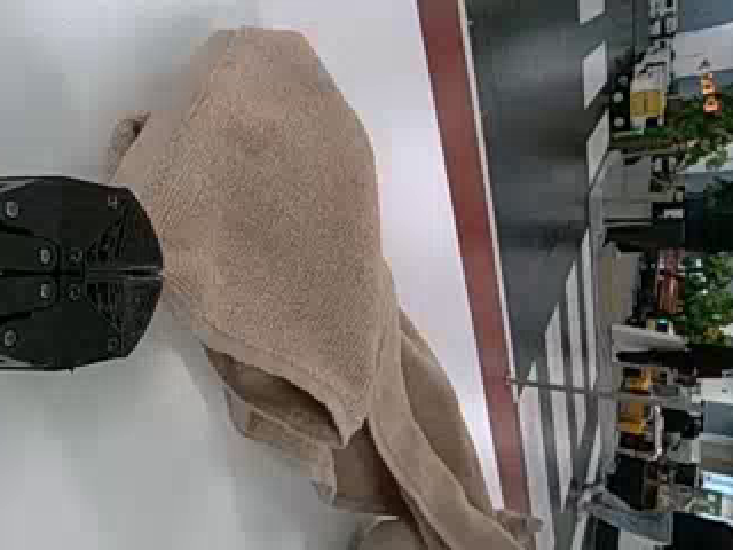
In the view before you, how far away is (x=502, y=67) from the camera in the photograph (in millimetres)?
3370

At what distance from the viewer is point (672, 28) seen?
1235.9 cm

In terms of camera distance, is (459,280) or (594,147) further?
(594,147)

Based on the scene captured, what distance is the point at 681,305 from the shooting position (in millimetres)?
9937

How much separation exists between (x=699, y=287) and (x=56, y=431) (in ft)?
40.471

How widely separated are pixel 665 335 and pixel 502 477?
14.627 feet

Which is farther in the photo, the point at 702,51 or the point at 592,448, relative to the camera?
the point at 702,51

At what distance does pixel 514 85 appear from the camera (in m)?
3.619

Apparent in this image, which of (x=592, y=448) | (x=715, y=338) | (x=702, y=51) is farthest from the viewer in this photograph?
(x=702, y=51)

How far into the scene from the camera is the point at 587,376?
638.8 cm

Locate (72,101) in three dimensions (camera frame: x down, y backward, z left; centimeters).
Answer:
(-9.5, -25.9, 16.2)

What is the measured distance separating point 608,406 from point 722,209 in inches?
133.93

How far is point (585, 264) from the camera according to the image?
242.10 inches

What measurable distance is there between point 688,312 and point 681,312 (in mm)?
119

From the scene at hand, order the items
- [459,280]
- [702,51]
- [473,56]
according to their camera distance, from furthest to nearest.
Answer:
[702,51]
[473,56]
[459,280]

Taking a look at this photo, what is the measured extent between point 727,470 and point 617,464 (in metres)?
4.553

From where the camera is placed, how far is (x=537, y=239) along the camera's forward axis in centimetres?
426.0

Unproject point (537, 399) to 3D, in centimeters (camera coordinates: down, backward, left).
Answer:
(107.1, -437.3, -145.0)

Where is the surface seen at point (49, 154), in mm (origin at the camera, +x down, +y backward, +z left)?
(-64, -250, 169)

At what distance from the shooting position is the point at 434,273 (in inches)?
22.06

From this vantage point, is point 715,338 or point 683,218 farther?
point 715,338

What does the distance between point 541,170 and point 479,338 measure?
1934 mm

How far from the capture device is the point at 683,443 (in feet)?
31.477
